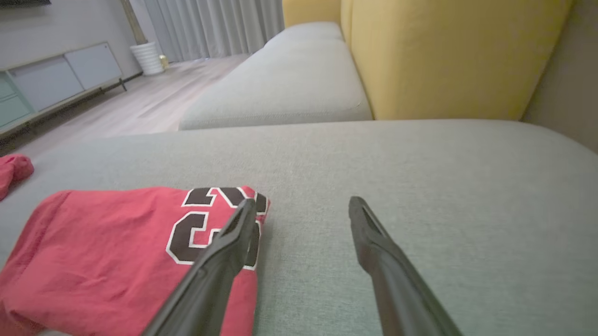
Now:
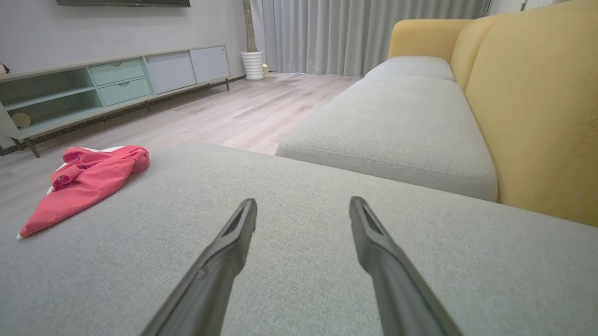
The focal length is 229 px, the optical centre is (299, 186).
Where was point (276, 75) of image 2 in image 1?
[178, 65]
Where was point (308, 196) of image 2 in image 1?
[197, 150]
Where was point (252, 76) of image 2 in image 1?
[151, 71]
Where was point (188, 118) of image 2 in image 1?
[84, 130]
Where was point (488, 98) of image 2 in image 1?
[360, 46]
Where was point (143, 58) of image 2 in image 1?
[6, 72]
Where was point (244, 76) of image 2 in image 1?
[141, 73]
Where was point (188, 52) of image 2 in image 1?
[62, 57]
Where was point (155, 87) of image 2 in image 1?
[34, 104]
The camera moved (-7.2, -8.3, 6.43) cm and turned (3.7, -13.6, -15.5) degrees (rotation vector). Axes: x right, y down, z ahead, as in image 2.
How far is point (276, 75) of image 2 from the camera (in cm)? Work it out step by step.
In image 1: (178, 65)
Lens distortion: small
Without the rotation = (178, 65) rotated by (-3.7, 13.6, 15.5) degrees = (273, 73)
Parallax in x = 273 - 276 = -3 px, too small to triangulate
Depth ≈ 377.6 cm
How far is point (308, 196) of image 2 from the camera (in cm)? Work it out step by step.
In image 1: (197, 150)
Lens distortion: small
Without the rotation = (197, 150) rotated by (-3.7, 13.6, 15.5) degrees = (267, 150)
Parallax in y = 150 - 196 = -46 px
Pixels from centre = 150 - 186 = -36 px
Depth = (focal length × move down - pixels from centre × move ahead) / parallax = (229 × (-8.3) - (-36) × 6.43) / (-46) = (-1900.7 - (-231.48)) / (-46) = -1669.22 / (-46) = 36.3 cm
